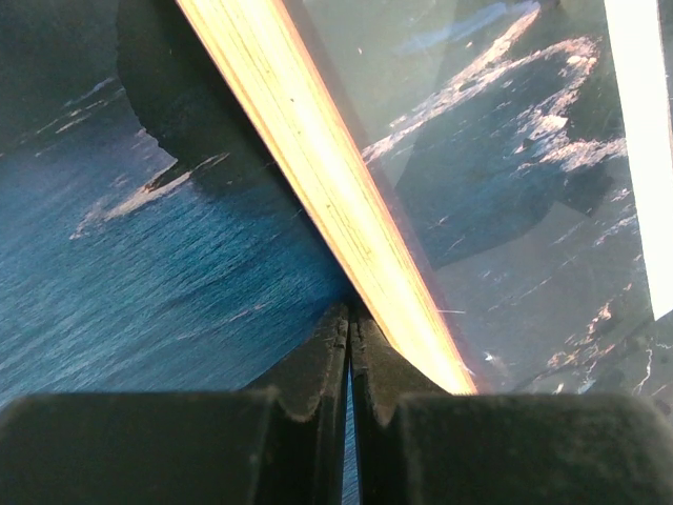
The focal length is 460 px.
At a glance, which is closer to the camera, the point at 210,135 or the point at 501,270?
the point at 210,135

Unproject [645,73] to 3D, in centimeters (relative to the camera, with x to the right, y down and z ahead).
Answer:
(10.2, -5.9, 14.4)

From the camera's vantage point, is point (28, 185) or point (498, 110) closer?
point (28, 185)

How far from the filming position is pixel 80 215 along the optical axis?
11.5 centimetres

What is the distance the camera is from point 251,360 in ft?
0.485

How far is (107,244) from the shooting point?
120 mm

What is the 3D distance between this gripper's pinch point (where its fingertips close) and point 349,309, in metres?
0.009

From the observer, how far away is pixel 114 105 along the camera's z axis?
107 mm

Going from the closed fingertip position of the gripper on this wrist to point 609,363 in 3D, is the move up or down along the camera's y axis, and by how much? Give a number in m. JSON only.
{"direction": "down", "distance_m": 0.032}

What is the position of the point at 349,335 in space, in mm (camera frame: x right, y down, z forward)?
(3, 21, 114)

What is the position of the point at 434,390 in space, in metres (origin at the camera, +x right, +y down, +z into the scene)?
(0.017, 0.024, 0.077)

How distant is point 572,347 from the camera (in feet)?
0.625

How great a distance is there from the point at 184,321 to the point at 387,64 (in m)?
0.092

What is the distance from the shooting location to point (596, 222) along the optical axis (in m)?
0.165

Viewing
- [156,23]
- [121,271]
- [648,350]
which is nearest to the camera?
[156,23]

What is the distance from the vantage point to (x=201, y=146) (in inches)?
4.57

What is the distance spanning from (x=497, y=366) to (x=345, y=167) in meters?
0.111

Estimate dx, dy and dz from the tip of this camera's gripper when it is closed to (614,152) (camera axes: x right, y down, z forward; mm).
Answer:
(93, -54, 4)

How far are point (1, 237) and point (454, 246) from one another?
4.98 inches

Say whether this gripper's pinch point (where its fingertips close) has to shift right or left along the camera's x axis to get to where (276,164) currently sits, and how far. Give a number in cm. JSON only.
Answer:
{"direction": "left", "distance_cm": 2.0}

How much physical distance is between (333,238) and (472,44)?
66 millimetres

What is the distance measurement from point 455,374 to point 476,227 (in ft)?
0.180

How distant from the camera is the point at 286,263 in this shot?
0.448 feet

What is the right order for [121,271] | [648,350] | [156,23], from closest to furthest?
1. [156,23]
2. [121,271]
3. [648,350]

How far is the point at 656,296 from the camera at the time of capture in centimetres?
19.5

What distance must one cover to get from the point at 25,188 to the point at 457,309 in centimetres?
13.4

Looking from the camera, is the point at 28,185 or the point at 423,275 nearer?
the point at 28,185
